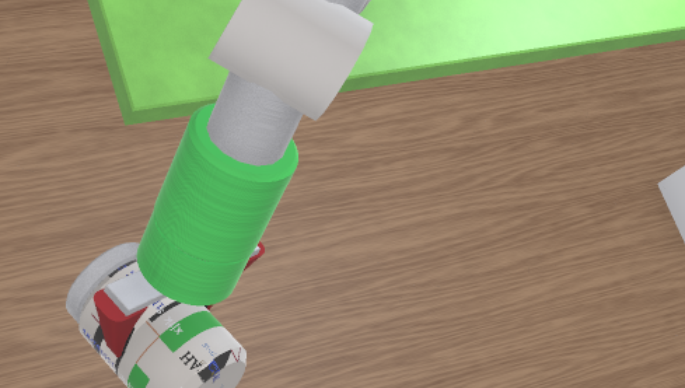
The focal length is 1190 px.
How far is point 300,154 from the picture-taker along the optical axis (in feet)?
6.262

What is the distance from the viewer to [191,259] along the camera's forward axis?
0.686 meters

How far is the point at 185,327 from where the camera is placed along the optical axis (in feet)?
2.426

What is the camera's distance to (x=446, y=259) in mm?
1936

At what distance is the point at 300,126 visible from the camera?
75.98 inches

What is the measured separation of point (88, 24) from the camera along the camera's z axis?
1853mm

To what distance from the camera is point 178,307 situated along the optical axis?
748 mm

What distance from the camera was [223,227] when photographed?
669mm
